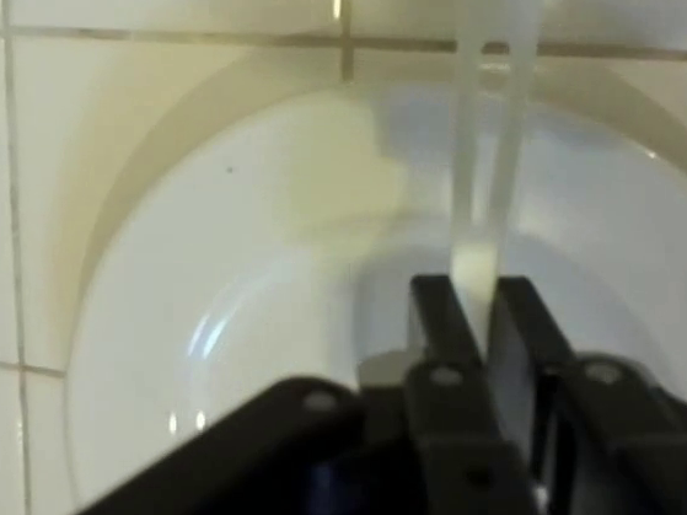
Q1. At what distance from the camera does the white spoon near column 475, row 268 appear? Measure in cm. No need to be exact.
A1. That's 18cm.

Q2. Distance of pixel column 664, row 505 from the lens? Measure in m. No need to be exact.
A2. Depth: 0.09m.

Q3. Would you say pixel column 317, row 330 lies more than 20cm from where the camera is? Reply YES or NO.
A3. YES.

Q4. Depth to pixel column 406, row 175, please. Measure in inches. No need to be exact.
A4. Roughly 9in from the viewpoint.

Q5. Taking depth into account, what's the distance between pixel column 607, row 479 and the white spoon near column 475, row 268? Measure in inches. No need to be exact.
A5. Roughly 3in in a straight line.

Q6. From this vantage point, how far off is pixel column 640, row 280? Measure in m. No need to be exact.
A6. Roughly 0.22m from the viewpoint.

